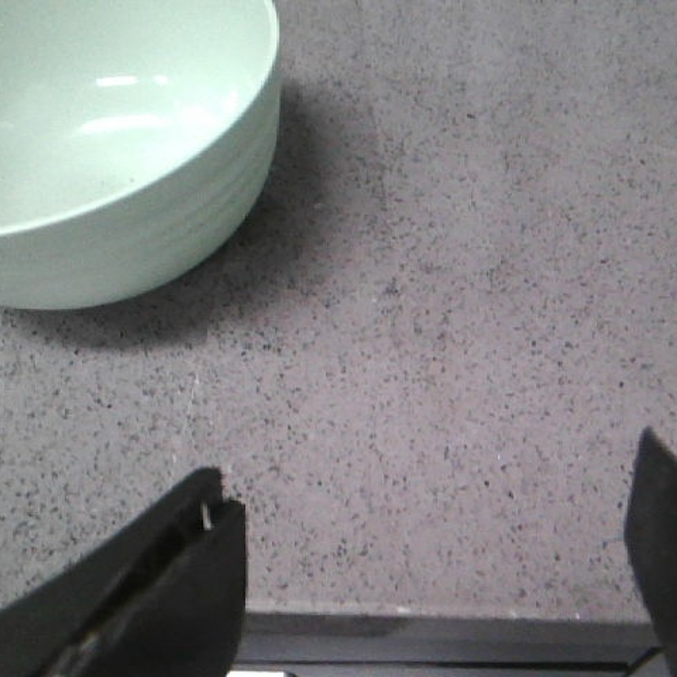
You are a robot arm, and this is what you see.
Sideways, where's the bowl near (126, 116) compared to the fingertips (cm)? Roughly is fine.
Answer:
Left by 16 cm
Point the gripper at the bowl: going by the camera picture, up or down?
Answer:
Up
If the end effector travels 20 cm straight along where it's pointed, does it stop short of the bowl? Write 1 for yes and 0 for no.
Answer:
1
